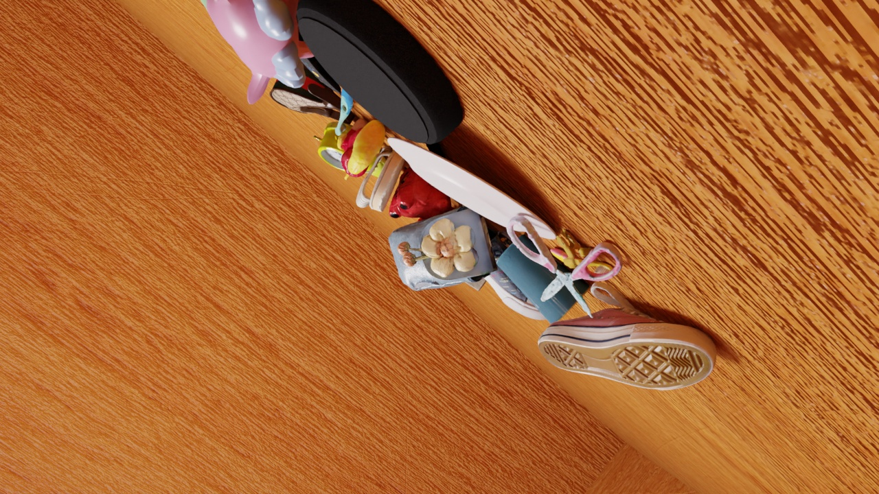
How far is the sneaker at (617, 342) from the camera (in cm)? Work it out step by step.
Edge pixels: (562, 320), (691, 385)
Physical span across the line of sight ≈ 18.0 cm
Apparent span = sqrt((691 - 562)^2 + (385 - 320)^2) = 144 px
Focal length ≈ 630 px
Depth = focal length * physical span / apparent span = 630 * 18.0 / 144 = 78.8 cm
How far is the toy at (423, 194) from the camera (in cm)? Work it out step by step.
Edge pixels: (389, 206), (454, 207)
Physical span across the line of sight ≈ 10.8 cm
Apparent span = sqrt((454 - 389)^2 + (207 - 206)^2) = 65 px
Depth = focal length * physical span / apparent span = 630 * 10.8 / 65 = 104.7 cm
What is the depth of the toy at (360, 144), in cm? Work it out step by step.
Edge pixels: (374, 119), (351, 176)
Physical span across the line of sight ≈ 9.6 cm
Apparent span = sqrt((374 - 351)^2 + (176 - 119)^2) = 61 px
Depth = focal length * physical span / apparent span = 630 * 9.6 / 61 = 99.1 cm
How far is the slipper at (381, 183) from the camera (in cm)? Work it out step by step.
Edge pixels: (393, 150), (369, 207)
Physical span across the line of sight ≈ 10.3 cm
Apparent span = sqrt((393 - 369)^2 + (207 - 150)^2) = 62 px
Depth = focal length * physical span / apparent span = 630 * 10.3 / 62 = 104.7 cm
